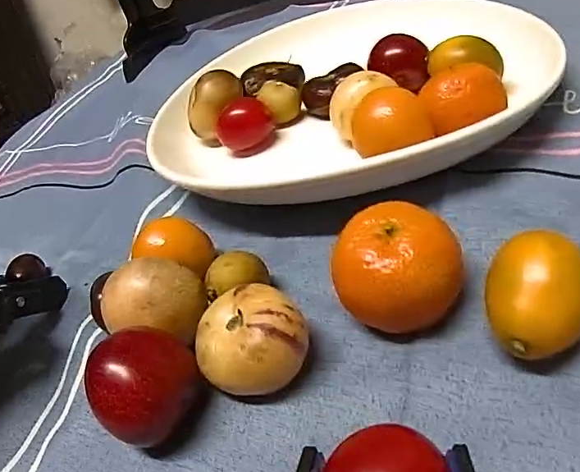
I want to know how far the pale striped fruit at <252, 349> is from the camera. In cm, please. 15.6 centimetres
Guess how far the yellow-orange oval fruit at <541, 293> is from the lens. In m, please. 0.126 metres
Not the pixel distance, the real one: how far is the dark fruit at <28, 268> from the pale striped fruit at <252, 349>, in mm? 195 millimetres
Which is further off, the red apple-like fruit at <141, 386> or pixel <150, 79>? pixel <150, 79>
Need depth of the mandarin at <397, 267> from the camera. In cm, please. 15.4 centimetres
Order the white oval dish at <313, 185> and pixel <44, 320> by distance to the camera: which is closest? the white oval dish at <313, 185>
